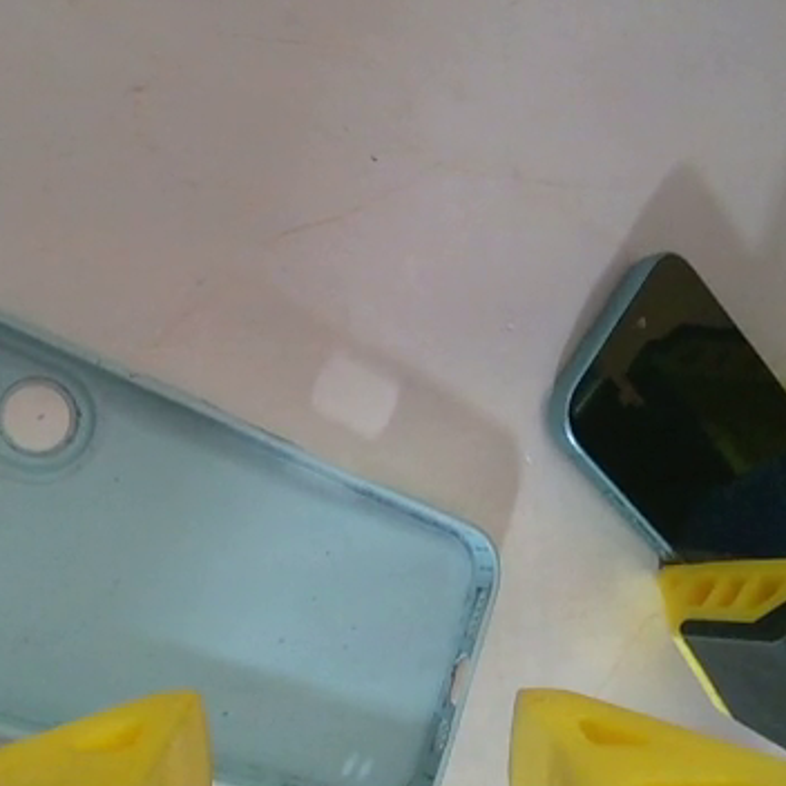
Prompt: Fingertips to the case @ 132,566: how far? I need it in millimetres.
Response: Around 104 mm.

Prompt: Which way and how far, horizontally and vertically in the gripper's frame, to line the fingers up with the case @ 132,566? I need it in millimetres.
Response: Left 47 mm; down 39 mm.

